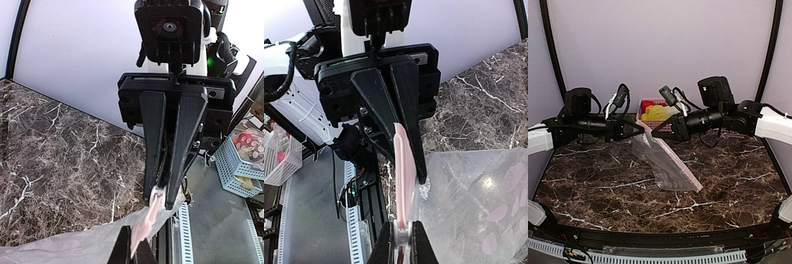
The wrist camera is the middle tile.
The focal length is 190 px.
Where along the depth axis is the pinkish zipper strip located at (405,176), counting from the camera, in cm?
around 9.8 cm
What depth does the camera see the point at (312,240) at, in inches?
around 20.0 in
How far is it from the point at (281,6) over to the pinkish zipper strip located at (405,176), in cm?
around 62.0 cm
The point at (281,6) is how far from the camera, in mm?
around 426 mm
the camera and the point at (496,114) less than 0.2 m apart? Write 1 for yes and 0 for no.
0
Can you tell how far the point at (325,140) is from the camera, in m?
around 0.483 m
